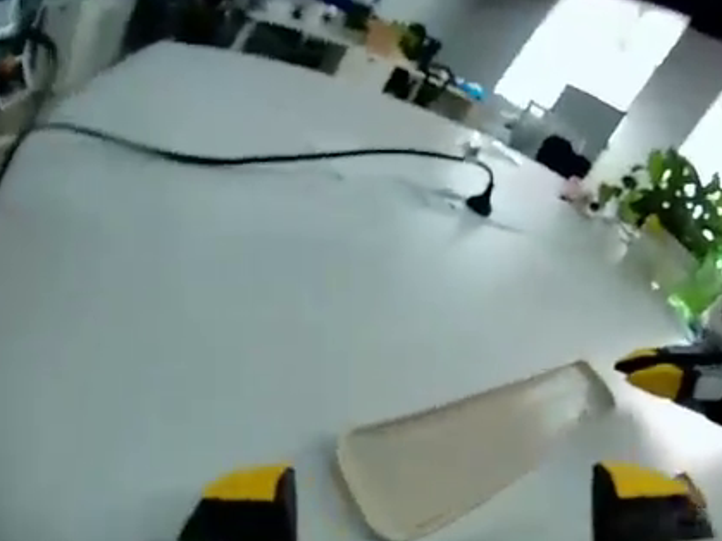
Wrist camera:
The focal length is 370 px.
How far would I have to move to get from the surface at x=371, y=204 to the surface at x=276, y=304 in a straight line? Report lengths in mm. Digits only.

166

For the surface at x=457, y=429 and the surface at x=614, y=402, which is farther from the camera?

surface at x=614, y=402

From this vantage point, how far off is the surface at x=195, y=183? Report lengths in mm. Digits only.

253

